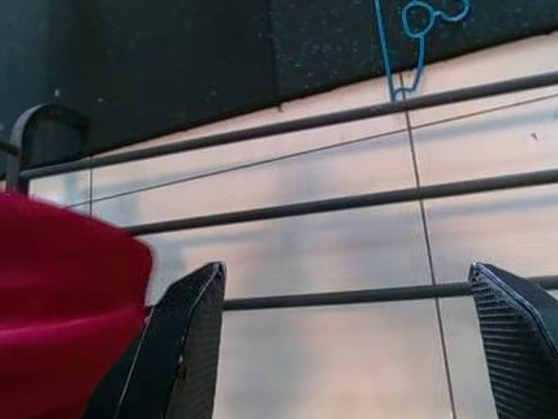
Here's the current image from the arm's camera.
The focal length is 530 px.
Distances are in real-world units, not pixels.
how far is it the spot at (70, 193) to the spot at (350, 374)
No need to be exact. Spell it out.
Answer: twenty-four inches
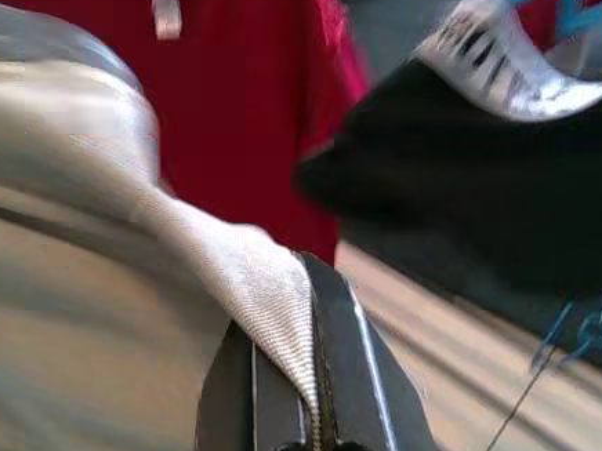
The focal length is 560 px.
how far is it the spot at (138, 269) to the spot at (31, 207)
No need to be exact. Spell it out.
Answer: one inch
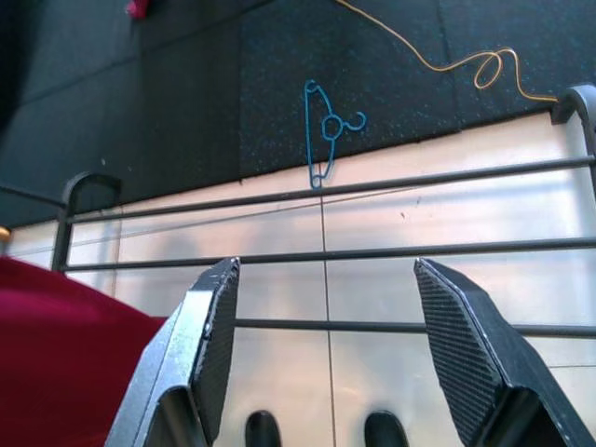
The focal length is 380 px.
how far is it the spot at (509, 134) to the spot at (126, 251)
No need to be exact. Spell it out.
Answer: thirty-six inches
